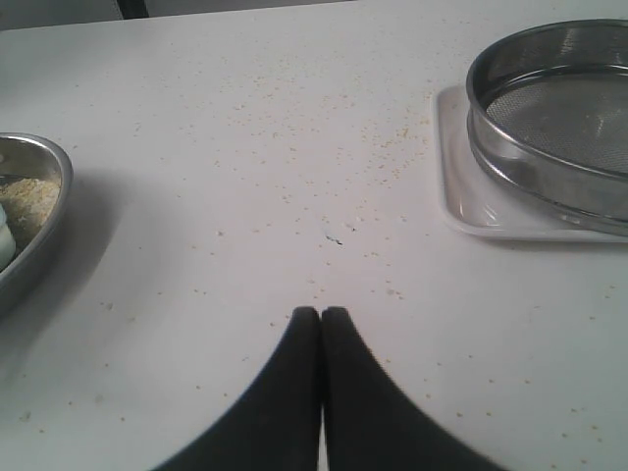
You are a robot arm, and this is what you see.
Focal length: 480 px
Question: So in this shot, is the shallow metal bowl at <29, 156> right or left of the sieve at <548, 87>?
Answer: left

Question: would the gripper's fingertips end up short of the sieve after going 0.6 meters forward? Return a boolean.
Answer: false

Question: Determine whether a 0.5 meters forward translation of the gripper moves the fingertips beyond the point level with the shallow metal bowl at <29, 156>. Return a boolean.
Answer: true

